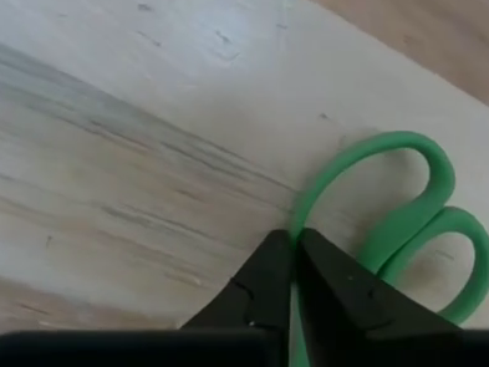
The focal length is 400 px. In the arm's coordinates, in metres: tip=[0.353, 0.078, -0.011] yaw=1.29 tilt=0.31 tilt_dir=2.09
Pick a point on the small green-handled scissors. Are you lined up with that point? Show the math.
Small green-handled scissors: pixel (405, 232)
Where the gripper would land: (294, 248)
Error right in the picture ≈ 0.028 m
Error up in the picture ≈ 0.005 m
Picture right, in the arm's axes = (cos(yaw), sin(yaw)) = (cos(1.29), sin(1.29)) = (0.277, 0.961)
Picture up, in the arm's axes = (-sin(yaw), cos(yaw)) = (-0.961, 0.277)
Move = error right · picture right + error up · picture up = 0.028 · (0.277, 0.961) + 0.005 · (-0.961, 0.277) = (0.003, 0.028) m
Goal = tip + move = (0.353, 0.078) + (0.003, 0.028) = (0.356, 0.106) m
Distance to move = √(0.003² + 0.028²) = 0.028 m
Lined up (within 0.02 m)? 0.028 ≥ 0.02, so no
